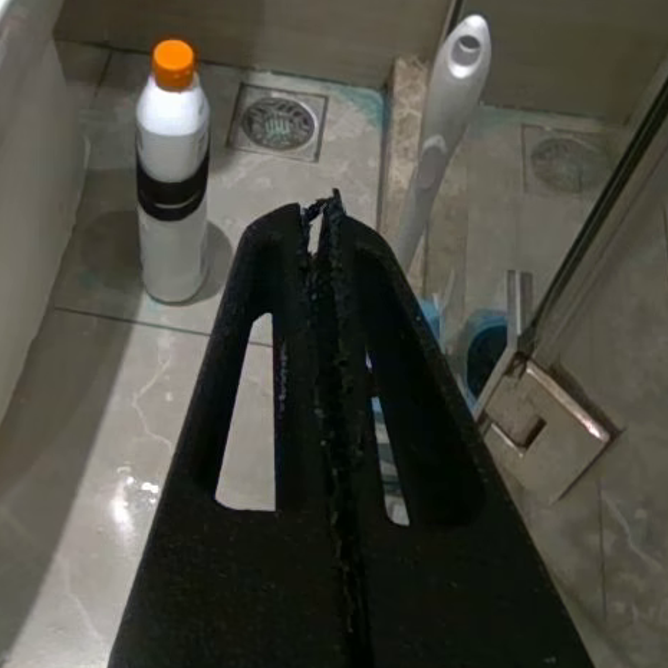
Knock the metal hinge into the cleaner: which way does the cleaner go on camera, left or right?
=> Left.
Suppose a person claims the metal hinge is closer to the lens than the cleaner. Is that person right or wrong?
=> Right.
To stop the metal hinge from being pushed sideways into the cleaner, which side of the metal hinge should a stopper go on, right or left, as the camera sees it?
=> Left.
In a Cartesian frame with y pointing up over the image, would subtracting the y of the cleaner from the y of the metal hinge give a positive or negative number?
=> Negative.
